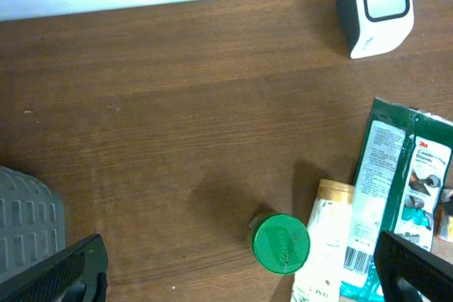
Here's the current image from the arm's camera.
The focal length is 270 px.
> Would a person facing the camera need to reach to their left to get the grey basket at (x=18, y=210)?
No.
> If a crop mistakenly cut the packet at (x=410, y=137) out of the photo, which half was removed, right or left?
Right.
